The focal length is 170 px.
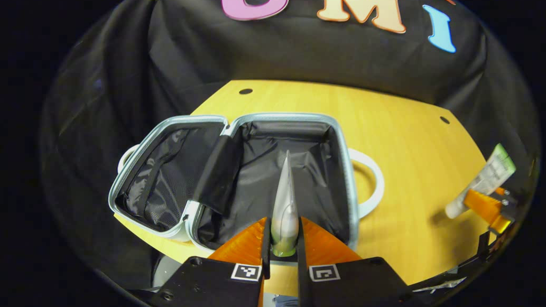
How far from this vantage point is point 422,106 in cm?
50.9

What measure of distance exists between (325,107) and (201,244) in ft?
1.691

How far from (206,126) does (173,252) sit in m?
0.318

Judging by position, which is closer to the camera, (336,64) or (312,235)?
(312,235)

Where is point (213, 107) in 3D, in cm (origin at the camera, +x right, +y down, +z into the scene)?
(-21.2, -18.3, 55.4)

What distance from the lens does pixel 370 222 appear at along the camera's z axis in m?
0.232

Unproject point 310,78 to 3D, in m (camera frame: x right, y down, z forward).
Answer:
(0.151, -0.355, 0.627)

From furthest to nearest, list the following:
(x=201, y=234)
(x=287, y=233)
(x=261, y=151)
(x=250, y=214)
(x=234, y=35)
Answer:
1. (x=234, y=35)
2. (x=261, y=151)
3. (x=250, y=214)
4. (x=201, y=234)
5. (x=287, y=233)

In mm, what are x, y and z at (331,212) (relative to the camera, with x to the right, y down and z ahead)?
(92, 108, 246)

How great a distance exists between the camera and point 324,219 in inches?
9.62

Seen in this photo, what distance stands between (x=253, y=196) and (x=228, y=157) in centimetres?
9.1

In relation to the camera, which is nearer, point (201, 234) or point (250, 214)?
point (201, 234)

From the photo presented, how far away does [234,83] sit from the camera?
2.336ft

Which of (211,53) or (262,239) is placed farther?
(211,53)

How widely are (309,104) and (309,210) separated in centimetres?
39.3

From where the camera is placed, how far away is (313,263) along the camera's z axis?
7.1 cm

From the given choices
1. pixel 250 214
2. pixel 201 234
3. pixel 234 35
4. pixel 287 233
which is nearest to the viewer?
pixel 287 233

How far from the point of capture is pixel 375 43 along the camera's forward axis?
1.354 ft

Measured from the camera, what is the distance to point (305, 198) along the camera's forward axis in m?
0.275

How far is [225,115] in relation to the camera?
0.505 m

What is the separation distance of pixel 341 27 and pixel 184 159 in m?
0.678

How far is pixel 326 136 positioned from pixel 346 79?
1.402ft

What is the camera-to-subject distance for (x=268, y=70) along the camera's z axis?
0.639 m
